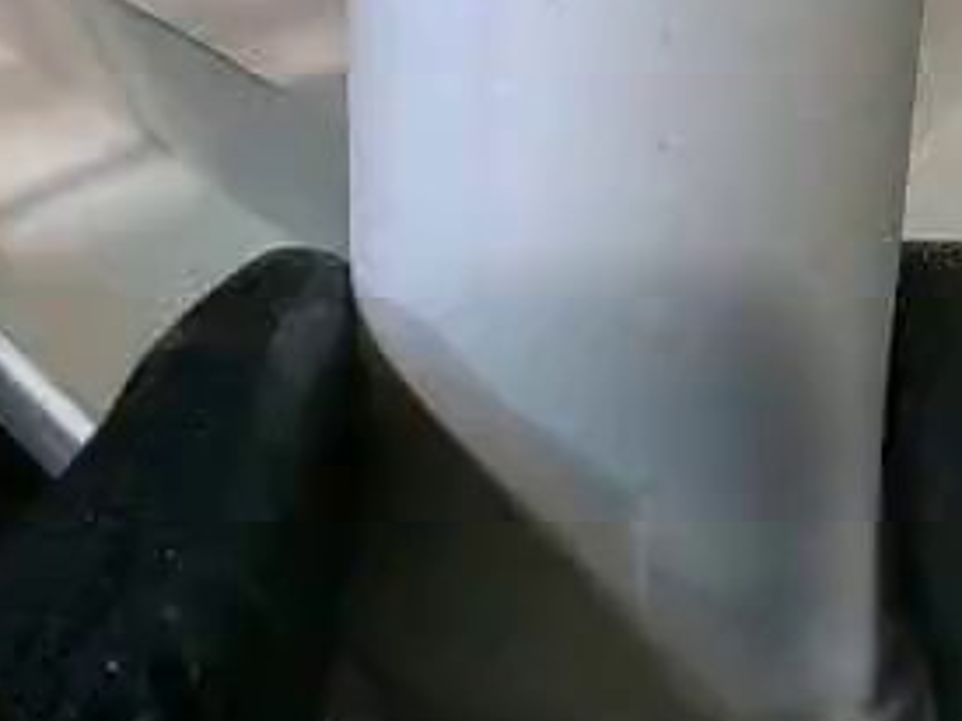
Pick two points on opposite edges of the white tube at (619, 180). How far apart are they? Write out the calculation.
Physical span ≈ 3.5 cm
Edges: (354, 174), (900, 188)
Apparent span = √((900 − 354)² + (188 − 174)²) = 546 px
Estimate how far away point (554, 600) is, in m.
0.086
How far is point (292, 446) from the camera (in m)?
0.080
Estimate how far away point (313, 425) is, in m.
0.083
